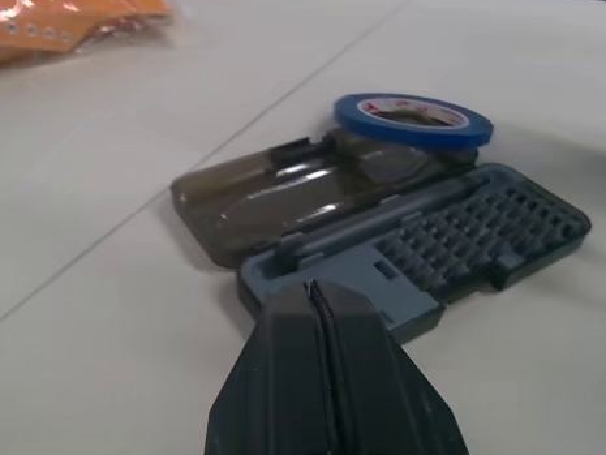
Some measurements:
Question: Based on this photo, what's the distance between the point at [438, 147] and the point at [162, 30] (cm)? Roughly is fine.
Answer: 33cm.

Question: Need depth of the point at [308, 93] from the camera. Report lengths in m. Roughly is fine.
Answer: 0.44m.

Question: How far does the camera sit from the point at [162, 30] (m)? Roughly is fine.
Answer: 0.52m.

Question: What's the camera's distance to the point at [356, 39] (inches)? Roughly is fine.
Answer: 21in.

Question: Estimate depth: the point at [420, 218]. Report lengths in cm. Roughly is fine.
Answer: 30cm.

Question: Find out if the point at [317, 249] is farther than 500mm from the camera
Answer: No.

